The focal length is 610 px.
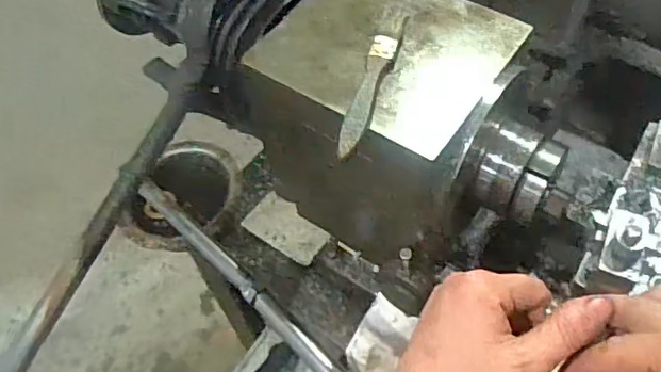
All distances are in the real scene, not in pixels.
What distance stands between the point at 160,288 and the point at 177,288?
3.9 cm

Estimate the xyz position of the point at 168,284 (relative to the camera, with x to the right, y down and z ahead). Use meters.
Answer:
(-0.377, 0.225, 1.552)

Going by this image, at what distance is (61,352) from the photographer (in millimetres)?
1521

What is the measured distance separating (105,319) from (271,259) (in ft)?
3.14

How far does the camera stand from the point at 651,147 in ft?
1.59

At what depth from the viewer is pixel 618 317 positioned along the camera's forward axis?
1.009ft

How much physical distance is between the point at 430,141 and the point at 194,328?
1236mm

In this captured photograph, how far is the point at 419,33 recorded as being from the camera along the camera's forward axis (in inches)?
18.19

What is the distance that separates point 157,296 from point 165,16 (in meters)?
1.06

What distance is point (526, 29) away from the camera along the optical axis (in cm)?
45.2

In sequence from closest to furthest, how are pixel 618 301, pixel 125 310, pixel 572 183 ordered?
pixel 618 301 → pixel 572 183 → pixel 125 310

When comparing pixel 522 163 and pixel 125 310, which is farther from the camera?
pixel 125 310

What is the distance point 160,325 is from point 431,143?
4.105 feet

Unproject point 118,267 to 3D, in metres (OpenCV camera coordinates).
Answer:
(-0.521, 0.193, 1.639)

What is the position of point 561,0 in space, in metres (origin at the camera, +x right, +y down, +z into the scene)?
(0.253, -0.202, 0.619)

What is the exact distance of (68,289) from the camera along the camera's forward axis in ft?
1.59

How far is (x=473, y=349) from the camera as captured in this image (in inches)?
11.93

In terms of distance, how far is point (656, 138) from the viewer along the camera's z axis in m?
0.48

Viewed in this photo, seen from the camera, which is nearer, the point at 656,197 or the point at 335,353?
the point at 656,197

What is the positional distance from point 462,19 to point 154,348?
1242 mm

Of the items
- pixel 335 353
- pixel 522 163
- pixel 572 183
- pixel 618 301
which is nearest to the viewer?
pixel 618 301

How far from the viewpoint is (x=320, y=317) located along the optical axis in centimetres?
68.7
